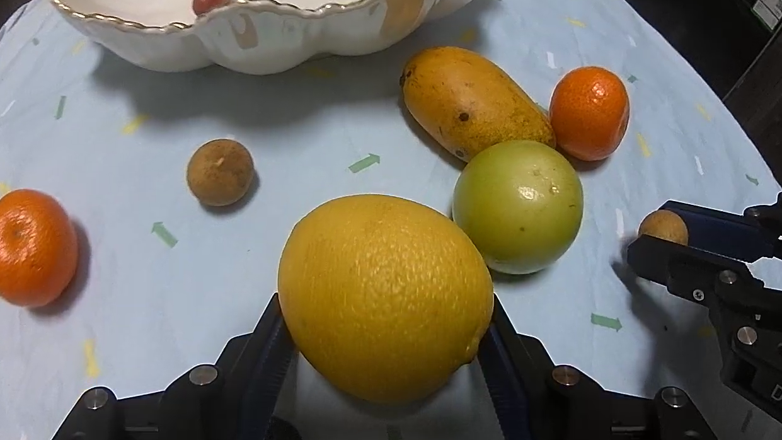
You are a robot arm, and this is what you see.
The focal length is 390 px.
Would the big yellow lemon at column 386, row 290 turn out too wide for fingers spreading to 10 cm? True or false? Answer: False
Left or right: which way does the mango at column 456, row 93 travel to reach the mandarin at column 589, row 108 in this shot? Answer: Right
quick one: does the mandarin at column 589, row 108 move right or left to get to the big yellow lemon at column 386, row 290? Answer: Left
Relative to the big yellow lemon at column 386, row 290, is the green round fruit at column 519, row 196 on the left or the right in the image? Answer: Right
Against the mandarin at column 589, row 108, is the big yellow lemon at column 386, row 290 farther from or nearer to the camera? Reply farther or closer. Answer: Closer
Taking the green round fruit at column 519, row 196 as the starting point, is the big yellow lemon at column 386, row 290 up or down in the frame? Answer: Down
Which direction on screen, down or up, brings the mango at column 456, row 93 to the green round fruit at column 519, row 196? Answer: Down
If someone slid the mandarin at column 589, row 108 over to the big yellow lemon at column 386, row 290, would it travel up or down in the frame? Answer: Down
